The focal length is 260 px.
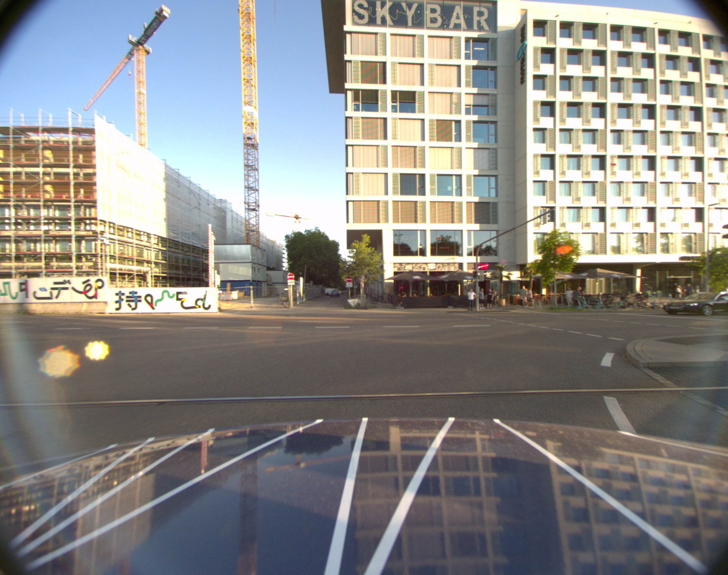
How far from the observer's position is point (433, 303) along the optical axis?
22810 mm

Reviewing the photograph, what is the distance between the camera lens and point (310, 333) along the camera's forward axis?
10414 millimetres

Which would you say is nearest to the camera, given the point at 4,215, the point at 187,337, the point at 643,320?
the point at 187,337

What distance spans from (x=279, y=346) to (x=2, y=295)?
30861 mm

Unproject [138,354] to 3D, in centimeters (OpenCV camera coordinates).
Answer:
(-630, 177, 709)

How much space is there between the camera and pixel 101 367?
579 centimetres

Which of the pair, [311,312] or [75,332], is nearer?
[75,332]

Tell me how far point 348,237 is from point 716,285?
113ft

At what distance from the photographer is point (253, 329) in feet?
37.8

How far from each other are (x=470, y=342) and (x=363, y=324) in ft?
19.7

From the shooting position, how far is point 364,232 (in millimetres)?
29173

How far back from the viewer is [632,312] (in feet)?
62.7

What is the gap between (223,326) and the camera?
511 inches

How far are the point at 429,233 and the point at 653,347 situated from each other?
77.0ft

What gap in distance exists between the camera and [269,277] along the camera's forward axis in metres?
49.9

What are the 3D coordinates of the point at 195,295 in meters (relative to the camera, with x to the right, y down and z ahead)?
(-13.80, 0.44, 20.74)

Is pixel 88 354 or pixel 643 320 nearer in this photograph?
pixel 88 354

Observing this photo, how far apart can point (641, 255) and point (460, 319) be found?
28.5 m

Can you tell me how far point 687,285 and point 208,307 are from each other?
53.0m

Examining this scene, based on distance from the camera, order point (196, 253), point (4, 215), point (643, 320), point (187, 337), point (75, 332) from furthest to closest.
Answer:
point (196, 253), point (4, 215), point (643, 320), point (75, 332), point (187, 337)

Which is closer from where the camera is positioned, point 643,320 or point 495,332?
point 495,332

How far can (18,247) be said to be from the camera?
1184 inches

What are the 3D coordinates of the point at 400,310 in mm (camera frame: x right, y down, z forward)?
(2933, 1685, 21677)
